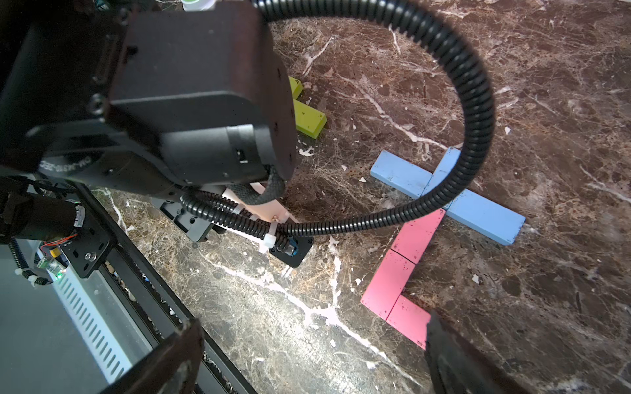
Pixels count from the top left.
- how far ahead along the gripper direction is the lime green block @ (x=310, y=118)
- In the gripper's forward direction, the gap from the tips to the lime green block @ (x=310, y=118) measures 0.248m.
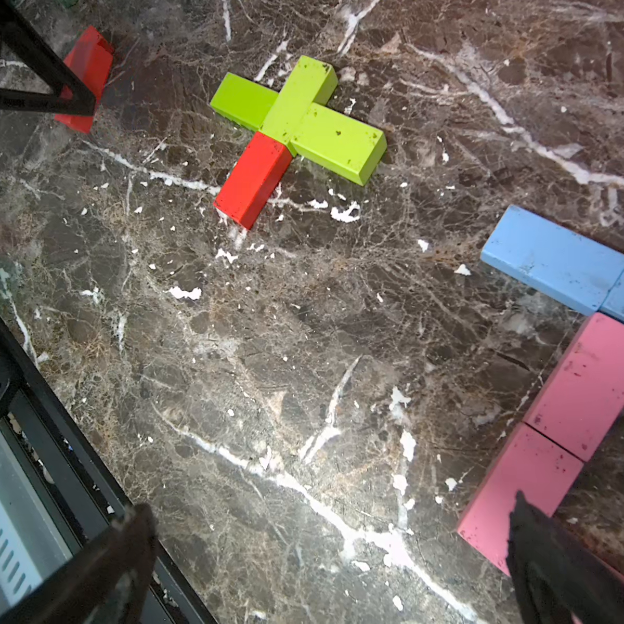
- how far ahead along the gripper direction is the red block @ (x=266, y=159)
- In the gripper's forward direction, the gap from the tips to the red block @ (x=266, y=159) measures 0.208m.
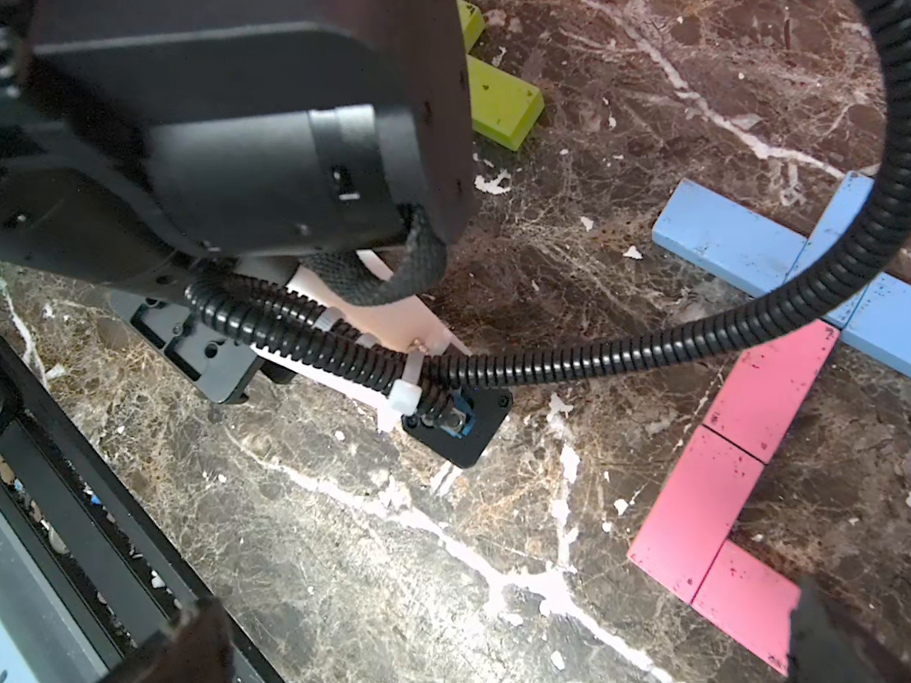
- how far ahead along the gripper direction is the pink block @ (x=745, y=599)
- In the gripper's forward direction, the gap from the tips to the pink block @ (x=745, y=599) measures 0.083m.
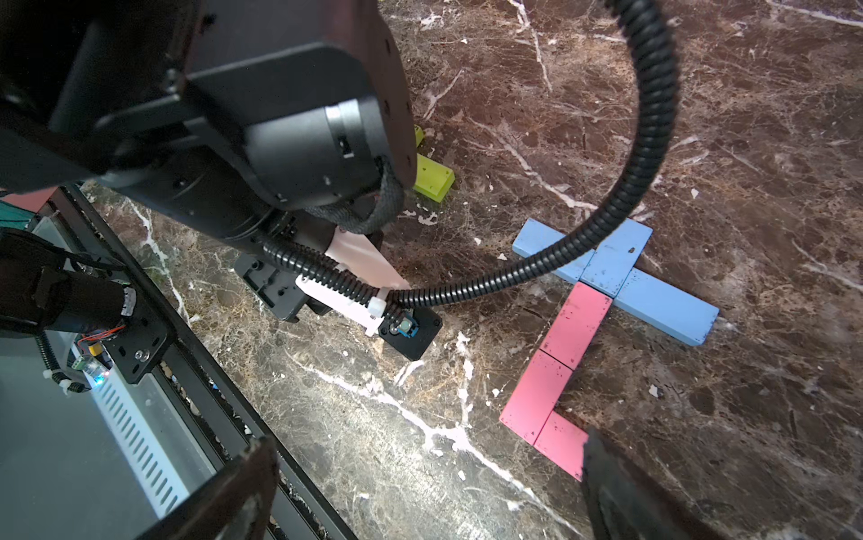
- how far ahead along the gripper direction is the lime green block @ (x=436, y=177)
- In the gripper's forward direction, the gap from the tips to the lime green block @ (x=436, y=177) measures 0.253m.
